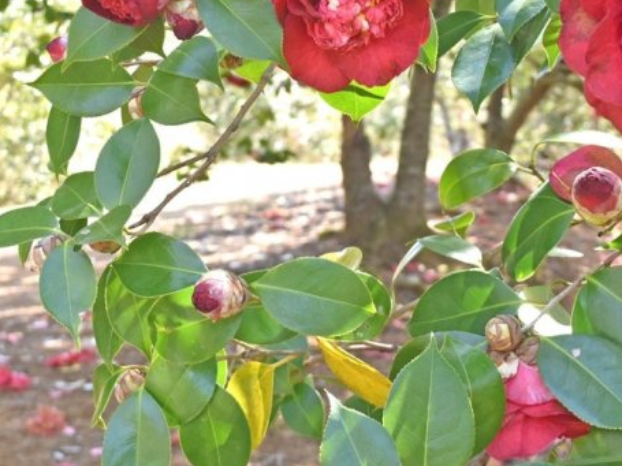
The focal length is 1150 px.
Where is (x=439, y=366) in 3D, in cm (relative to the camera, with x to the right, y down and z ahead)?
(8, 9, 75)

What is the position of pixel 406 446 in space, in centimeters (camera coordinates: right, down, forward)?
(6, 14, 76)

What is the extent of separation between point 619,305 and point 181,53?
0.39m

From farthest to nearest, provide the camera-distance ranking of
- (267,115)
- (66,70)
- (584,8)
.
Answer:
(267,115) → (66,70) → (584,8)

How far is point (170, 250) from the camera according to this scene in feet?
2.91

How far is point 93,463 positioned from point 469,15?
3001 millimetres

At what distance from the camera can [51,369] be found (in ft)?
15.5

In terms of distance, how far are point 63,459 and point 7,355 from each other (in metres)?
1.29

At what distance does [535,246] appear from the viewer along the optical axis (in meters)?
0.96

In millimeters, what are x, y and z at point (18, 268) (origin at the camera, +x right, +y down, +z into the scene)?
(-1765, 212, 7097)

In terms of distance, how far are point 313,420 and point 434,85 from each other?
4064 mm

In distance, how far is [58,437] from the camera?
12.9 feet

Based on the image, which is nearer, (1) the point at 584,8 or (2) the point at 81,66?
(1) the point at 584,8

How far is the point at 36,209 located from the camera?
950 millimetres

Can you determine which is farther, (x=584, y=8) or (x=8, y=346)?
(x=8, y=346)

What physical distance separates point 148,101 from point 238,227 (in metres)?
6.41

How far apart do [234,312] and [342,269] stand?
0.09 m

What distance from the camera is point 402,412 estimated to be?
760 millimetres

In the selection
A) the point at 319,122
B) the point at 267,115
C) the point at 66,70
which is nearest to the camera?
the point at 66,70

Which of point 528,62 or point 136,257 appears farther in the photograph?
point 528,62

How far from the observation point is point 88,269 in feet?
2.89

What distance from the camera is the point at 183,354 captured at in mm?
886

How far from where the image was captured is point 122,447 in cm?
92
